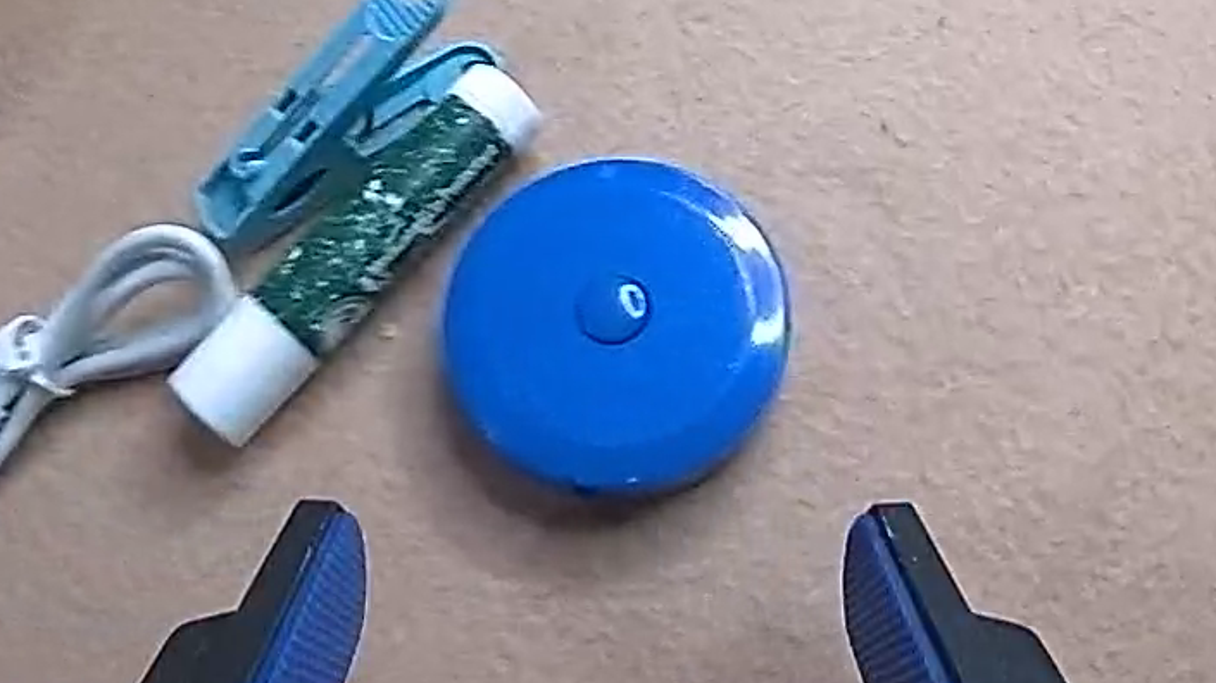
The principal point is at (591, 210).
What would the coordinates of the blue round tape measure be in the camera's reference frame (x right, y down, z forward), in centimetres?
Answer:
(0.2, 0.7, 14.9)
